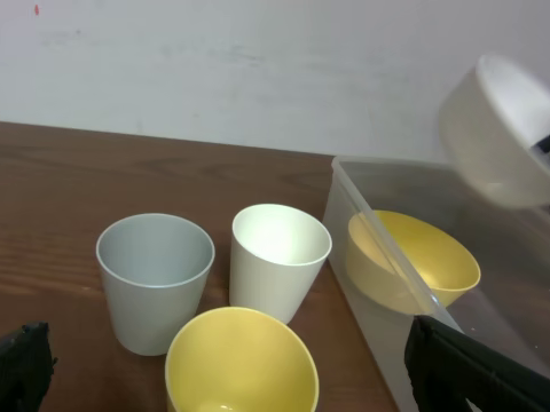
The yellow cup @ (240, 366) lies roughly 14.6 cm from the fingertips.
To center on the container @ (520, 313), the arm must translate right.
The fingertips would come level with the container @ (520, 313) after a forward move of 19.6 cm.
